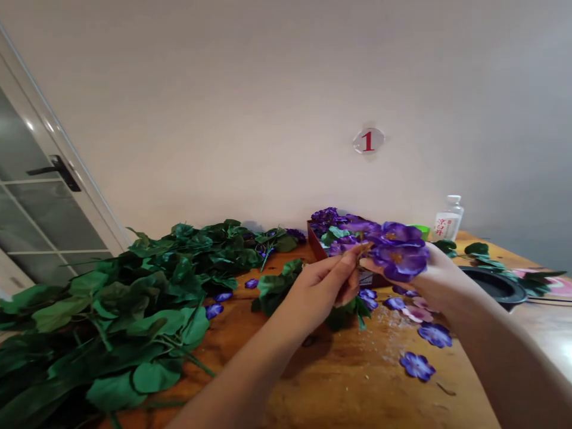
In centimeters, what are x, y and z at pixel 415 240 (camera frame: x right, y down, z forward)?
(11.1, 2.9, 15.0)

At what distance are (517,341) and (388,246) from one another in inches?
5.45

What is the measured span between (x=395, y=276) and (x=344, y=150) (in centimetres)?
59.9

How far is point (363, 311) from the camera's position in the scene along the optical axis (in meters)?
0.280

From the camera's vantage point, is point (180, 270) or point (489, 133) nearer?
point (180, 270)

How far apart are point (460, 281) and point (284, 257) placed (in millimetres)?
537

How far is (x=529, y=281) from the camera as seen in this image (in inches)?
15.66

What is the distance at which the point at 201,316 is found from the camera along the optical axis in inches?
15.26

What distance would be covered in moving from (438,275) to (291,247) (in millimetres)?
513

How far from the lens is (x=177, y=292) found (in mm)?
392

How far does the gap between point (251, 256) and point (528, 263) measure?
800mm

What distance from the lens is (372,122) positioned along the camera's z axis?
568mm

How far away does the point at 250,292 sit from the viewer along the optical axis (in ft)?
1.574

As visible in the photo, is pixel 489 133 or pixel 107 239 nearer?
pixel 489 133

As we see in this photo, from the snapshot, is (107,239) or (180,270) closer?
(180,270)

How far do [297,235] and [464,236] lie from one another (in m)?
0.618

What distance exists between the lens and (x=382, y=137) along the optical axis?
1.913 ft

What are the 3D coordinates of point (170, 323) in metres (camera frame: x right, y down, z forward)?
(-0.192, 0.243, 0.328)

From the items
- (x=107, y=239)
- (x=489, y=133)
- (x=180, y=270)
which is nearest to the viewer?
(x=180, y=270)

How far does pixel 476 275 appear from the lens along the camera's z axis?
0.348 metres

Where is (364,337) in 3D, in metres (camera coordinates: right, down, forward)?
(0.138, 0.284, 0.314)

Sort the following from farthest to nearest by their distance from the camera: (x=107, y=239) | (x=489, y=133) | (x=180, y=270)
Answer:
(x=107, y=239) → (x=489, y=133) → (x=180, y=270)

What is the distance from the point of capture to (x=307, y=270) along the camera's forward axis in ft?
0.640
